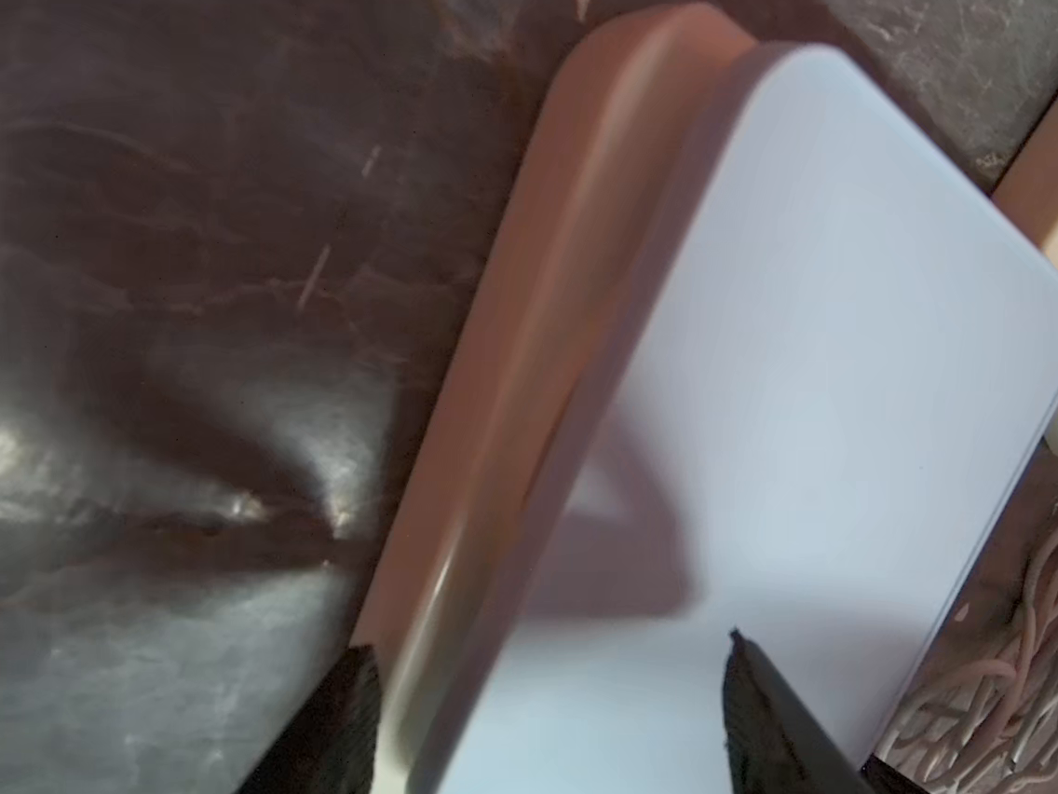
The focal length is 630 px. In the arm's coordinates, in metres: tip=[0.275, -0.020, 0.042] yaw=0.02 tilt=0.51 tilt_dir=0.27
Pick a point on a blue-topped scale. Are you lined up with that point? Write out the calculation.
Blue-topped scale: pixel (778, 364)
Where the gripper would land: (552, 674)
Gap right in the picture ~ 0.039 m
Gap up in the picture ~ 0.040 m
Picture right, in the arm's axes = (cos(yaw), sin(yaw)) = (cos(0.02), sin(0.02)) = (1.000, 0.020)
Picture up, in the arm's axes = (-sin(yaw), cos(yaw)) = (-0.020, 1.000)
Move = gap right * picture right + gap up * picture up = 0.039 * (1.000, 0.020) + 0.040 * (-0.020, 1.000) = (0.038, 0.041) m
Target = tip + move = (0.275, -0.020) + (0.038, 0.041) = (0.313, 0.021) m
Distance to move = sqrt(0.038**2 + 0.041**2) = 0.056 m
Lined up (within 0.02 m)? 0.056 >= 0.02, so no
